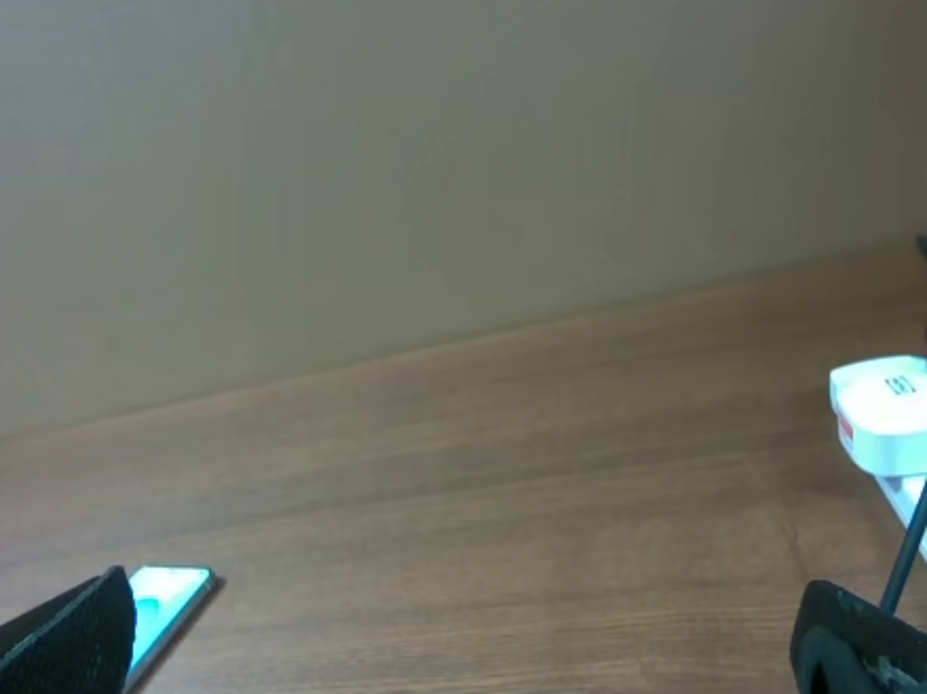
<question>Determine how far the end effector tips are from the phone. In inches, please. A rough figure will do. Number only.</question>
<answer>15</answer>
